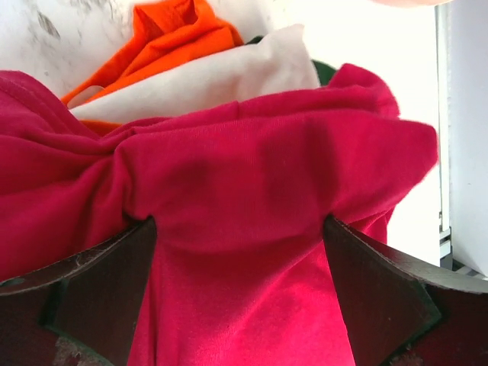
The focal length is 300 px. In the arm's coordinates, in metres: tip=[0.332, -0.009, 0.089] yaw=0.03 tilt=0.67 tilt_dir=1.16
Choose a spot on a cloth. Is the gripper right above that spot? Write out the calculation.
Cloth: at (238, 182)
Spot straight below the gripper: (238, 225)
Gap right in the image ≈ -0.002 m
Gap up in the image ≈ 0.024 m
Image right, in the arm's axes = (cos(yaw), sin(yaw)) = (cos(0.03), sin(0.03)) = (1.000, 0.030)
Image up, in the arm's axes = (-sin(yaw), cos(yaw)) = (-0.030, 1.000)
Move = gap right × image right + gap up × image up = -0.002 × (1.000, 0.030) + 0.024 × (-0.030, 1.000) = (-0.003, 0.024) m
Target = tip + move = (0.332, -0.009) + (-0.003, 0.024) = (0.329, 0.015) m
Length of the move = √((-0.003)² + 0.024²) = 0.024 m
Lined up (within 0.02 m)? 0.024 ≥ 0.02, so no
